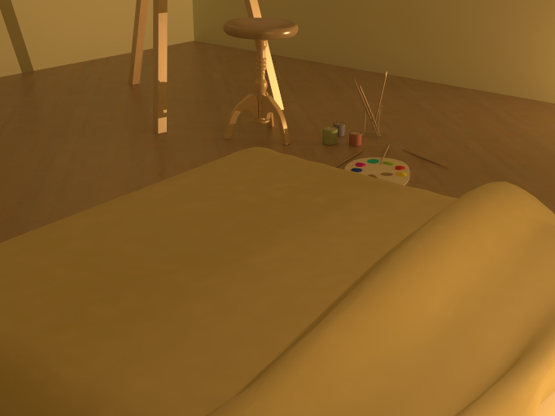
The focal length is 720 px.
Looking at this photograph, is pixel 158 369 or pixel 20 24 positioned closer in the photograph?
pixel 158 369

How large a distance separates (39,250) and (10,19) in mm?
3594

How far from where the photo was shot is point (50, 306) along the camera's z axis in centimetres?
130

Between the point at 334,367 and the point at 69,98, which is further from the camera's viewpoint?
the point at 69,98

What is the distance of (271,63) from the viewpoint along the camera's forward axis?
13.2 ft

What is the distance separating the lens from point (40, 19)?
4.82 m

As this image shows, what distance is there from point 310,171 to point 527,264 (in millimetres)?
682

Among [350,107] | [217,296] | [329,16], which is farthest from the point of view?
[329,16]

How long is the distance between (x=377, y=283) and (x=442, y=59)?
375cm

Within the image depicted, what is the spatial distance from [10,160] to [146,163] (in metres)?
0.59

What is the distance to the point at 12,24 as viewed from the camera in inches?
184

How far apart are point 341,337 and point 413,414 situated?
0.16 meters

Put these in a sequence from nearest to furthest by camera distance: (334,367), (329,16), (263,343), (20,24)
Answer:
(334,367)
(263,343)
(20,24)
(329,16)

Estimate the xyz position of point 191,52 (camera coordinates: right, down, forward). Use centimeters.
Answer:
(-64, -117, 553)

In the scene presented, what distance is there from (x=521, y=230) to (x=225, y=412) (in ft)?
2.96

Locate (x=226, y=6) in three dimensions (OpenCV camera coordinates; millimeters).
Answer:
(-387, -1548, 5667)

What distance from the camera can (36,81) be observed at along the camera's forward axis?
460 cm

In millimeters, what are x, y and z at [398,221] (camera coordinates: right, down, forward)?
(278, 30, 1647)

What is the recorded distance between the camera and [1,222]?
8.72 ft

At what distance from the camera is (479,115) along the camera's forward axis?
4057mm

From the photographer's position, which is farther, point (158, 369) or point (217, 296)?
point (217, 296)

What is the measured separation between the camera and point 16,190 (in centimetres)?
295

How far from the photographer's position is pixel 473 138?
3.65m
